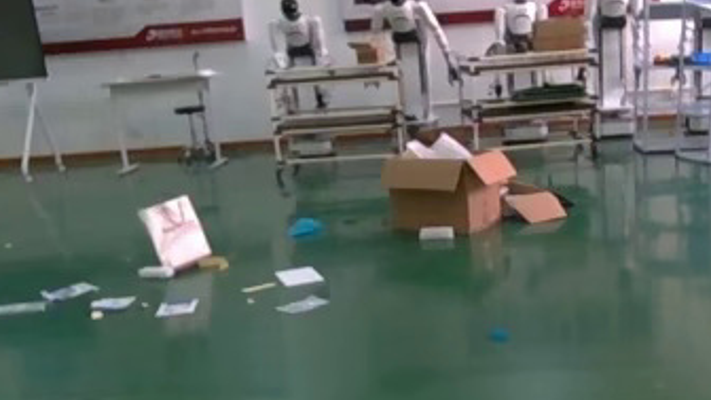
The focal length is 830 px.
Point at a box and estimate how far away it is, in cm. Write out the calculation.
Pixel: (436, 191)
Opposite edges: (390, 194), (500, 192)
Span in pixels = √((500 − 390)² + (194 − 192)²) = 110 px
True span ≈ 59.9 cm
Depth = focal length × true span ÷ span in pixels = 830 × 59.9 ÷ 110 = 452.0 cm
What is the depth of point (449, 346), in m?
3.31
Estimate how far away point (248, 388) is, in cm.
299.0
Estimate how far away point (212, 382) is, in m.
3.06
